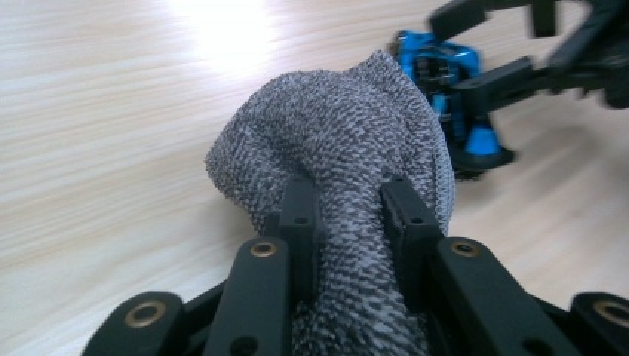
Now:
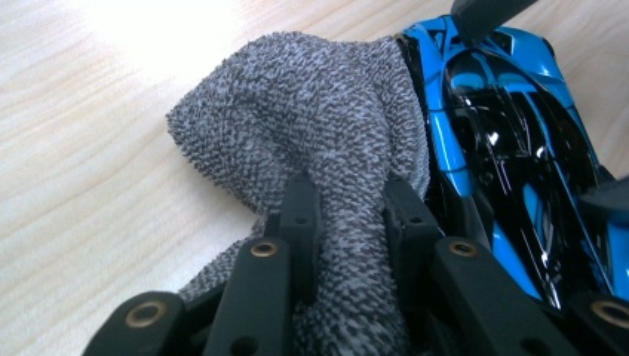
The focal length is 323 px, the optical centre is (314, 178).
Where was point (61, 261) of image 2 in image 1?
[197, 81]
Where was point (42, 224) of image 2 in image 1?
[191, 65]
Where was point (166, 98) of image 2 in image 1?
[263, 34]
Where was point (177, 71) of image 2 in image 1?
[271, 24]
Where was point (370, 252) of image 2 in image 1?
moved
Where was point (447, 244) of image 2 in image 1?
on the gripper
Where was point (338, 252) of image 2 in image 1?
moved
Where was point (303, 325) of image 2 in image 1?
on the gripper
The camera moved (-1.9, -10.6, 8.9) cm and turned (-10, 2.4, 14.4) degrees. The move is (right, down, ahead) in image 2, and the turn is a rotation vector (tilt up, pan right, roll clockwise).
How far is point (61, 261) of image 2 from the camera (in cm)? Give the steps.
Match in image 1: (197, 81)
Lens distortion: small
Without the rotation = (197, 81) rotated by (10, -2.4, -14.4) degrees = (144, 51)
Shift in y = 51 − 261 = -210 px
Pixels from centre = 51 − 178 = -127 px
Depth = (focal length × move down − pixels from centre × move ahead) ÷ shift = (323 × (-10.6) − (-127) × 8.9) ÷ (-210) = (-3423.8 − (-1130.3)) ÷ (-210) = -2293.5 ÷ (-210) = 10.9 cm
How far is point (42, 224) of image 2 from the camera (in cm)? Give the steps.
Match in image 1: (191, 65)
Lens distortion: small
Without the rotation = (191, 65) rotated by (10, -2.4, -14.4) degrees = (132, 35)
Shift in y = 35 − 224 = -189 px
Pixels from centre = 35 − 178 = -143 px
Depth = (focal length × move down − pixels from centre × move ahead) ÷ shift = (323 × (-10.6) − (-143) × 8.9) ÷ (-189) = (-3423.8 − (-1272.7)) ÷ (-189) = -2151.1 ÷ (-189) = 11.4 cm
